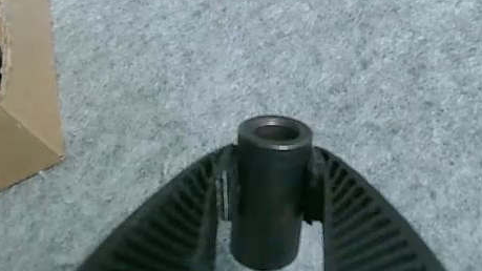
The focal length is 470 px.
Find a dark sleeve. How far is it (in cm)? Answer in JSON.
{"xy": [271, 201], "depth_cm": 12.5}
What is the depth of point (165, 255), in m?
0.087
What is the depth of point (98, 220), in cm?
21.2
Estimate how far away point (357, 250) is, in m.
0.091
